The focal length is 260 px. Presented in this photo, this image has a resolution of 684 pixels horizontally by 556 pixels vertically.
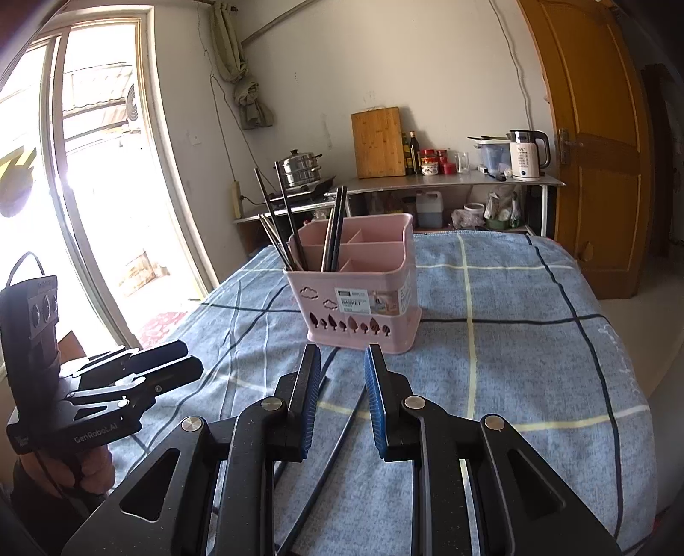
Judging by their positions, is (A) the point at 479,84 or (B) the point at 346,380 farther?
(A) the point at 479,84

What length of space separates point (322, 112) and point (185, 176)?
0.95m

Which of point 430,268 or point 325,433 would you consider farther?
point 430,268

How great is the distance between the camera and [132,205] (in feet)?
8.38

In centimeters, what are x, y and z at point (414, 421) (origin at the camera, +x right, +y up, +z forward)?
(2.2, -4.0, 7.0)

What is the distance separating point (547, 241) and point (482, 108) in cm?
122.5

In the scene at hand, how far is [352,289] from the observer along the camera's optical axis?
0.930ft

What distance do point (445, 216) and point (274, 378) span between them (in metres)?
1.47

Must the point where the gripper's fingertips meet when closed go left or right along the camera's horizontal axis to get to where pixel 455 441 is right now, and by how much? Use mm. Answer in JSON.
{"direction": "right", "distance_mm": 32}

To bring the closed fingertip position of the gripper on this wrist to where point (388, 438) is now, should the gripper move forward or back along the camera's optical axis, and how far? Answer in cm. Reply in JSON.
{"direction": "back", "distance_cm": 6.3}

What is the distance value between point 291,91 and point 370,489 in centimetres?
199.1

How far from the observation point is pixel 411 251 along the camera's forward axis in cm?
29.3

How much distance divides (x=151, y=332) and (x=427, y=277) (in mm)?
2402

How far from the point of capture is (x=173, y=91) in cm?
94.4

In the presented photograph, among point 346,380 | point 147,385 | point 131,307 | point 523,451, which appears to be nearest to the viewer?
point 523,451

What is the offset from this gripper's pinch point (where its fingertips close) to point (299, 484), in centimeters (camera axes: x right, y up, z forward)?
(-3.7, -13.7, 5.4)

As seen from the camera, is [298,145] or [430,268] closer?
[430,268]

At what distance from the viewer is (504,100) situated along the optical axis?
40.03 inches

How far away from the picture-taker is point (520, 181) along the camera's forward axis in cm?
89.3

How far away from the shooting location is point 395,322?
28.7 centimetres

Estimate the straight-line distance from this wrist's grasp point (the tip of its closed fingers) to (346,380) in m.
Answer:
0.17

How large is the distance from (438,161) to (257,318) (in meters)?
1.39

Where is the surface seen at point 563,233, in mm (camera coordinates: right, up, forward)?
(1185, 288, 1002)

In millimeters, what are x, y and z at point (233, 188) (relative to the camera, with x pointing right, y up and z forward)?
(-665, 612, 1459)

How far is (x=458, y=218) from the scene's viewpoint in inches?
55.00

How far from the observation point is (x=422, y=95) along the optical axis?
47.32 inches

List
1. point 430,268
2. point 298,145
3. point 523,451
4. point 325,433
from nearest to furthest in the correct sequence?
point 523,451 < point 325,433 < point 430,268 < point 298,145
